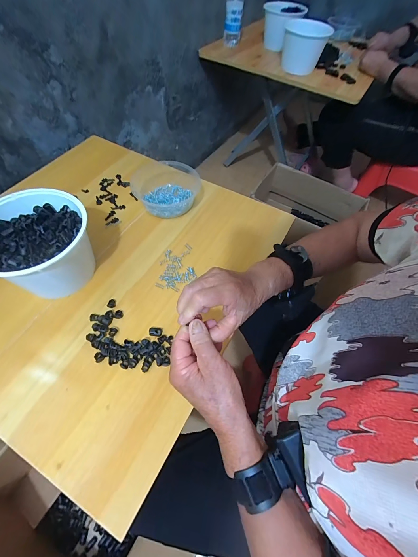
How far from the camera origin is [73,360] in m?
0.38

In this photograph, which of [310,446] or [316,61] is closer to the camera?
[310,446]

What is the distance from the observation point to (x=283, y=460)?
25.4cm

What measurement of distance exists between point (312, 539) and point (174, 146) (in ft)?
4.21

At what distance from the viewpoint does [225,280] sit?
29.9 centimetres

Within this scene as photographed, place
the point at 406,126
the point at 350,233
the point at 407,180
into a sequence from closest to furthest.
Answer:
the point at 350,233 → the point at 406,126 → the point at 407,180

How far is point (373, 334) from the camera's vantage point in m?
0.22

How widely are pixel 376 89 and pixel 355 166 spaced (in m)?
0.29

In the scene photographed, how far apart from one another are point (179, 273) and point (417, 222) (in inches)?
13.78

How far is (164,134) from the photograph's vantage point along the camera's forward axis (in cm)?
108.1

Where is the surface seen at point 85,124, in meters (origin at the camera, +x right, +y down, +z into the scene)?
(-0.373, -0.463, 0.756)

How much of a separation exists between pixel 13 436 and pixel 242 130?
170.9cm

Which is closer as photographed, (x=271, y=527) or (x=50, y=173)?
(x=271, y=527)

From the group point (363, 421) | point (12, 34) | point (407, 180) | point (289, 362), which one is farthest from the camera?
point (407, 180)

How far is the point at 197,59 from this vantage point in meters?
1.01

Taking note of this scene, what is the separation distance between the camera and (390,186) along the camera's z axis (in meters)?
1.18

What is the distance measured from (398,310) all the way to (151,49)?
1020 mm

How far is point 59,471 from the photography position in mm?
310

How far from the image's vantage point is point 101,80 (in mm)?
720

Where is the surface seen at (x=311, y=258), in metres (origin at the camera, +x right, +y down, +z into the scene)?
(0.150, -0.029, 0.365)

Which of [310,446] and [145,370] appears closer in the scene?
[310,446]

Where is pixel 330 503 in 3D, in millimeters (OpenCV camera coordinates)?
(90, 167, 187)

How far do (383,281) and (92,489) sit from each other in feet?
1.31
